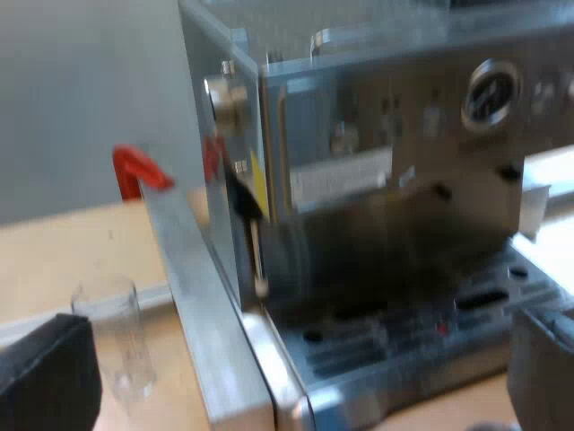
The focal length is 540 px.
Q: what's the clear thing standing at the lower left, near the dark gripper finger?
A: it looks like an empty clear glass.
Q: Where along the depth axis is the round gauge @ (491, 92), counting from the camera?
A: About 34.9 cm.
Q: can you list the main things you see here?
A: a coffee machine, a clear glass, a metal bar, something red, a wooden surface and gripper fingers
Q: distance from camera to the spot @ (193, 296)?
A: The camera is 54.5 cm from the spot @ (193, 296).
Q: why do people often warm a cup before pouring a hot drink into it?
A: a warm cup takes less heat from the drink, so it stays hot for longer.
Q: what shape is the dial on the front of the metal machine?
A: round
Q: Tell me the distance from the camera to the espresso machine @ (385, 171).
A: It's about 35.1 cm away.
